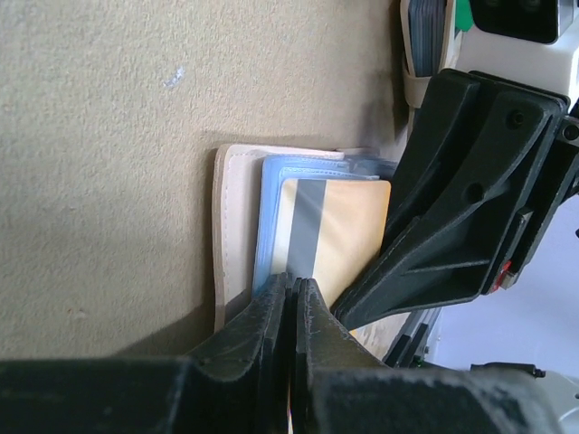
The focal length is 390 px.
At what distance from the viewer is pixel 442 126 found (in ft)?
0.563

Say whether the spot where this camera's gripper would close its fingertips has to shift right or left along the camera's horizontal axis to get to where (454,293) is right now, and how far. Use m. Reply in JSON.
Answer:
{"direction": "right", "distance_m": 0.080}

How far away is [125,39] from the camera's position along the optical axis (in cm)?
8.8

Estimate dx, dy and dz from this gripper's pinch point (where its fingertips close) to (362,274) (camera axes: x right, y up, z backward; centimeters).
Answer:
(3.1, 0.0, -2.4)

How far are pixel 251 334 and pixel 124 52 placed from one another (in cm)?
6.9

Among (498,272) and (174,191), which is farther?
(498,272)

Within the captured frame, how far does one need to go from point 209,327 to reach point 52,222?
6.5 cm

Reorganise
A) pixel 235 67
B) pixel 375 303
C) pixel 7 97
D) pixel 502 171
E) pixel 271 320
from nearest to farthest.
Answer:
pixel 7 97
pixel 271 320
pixel 235 67
pixel 502 171
pixel 375 303

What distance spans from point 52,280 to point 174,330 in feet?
0.140

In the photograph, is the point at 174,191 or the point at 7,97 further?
the point at 174,191

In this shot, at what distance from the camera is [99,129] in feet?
0.285

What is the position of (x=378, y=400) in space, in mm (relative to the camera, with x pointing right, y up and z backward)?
(7, -15, -30)

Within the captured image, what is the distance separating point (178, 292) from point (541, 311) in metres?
0.709

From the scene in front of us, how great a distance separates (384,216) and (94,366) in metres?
0.149

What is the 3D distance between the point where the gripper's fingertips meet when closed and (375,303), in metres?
0.048

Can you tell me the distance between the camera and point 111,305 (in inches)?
3.84

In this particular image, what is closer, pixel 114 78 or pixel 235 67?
pixel 114 78

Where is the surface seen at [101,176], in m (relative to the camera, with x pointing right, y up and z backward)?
(-0.042, 0.009, -0.089)

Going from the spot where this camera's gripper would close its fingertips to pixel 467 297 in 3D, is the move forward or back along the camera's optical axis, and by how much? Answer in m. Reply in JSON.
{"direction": "forward", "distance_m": 0.039}

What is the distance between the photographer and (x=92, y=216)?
0.293 ft

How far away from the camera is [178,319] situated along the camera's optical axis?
0.389 feet

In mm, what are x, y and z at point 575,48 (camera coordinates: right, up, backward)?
(116, 69, -150)

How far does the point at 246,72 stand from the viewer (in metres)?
0.126

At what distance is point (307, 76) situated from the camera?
0.158m

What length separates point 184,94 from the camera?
0.106 metres

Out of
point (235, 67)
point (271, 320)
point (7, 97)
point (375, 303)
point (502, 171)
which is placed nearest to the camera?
point (7, 97)

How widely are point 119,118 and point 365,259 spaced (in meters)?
0.115
